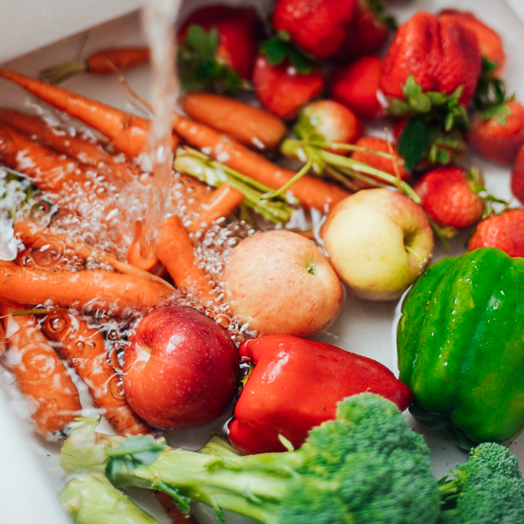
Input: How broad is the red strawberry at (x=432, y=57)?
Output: 2 inches
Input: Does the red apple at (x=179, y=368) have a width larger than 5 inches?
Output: no
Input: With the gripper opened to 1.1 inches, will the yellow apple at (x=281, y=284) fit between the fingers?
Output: no
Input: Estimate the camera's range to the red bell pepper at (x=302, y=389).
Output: 23 inches
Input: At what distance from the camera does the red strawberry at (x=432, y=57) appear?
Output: 27 inches
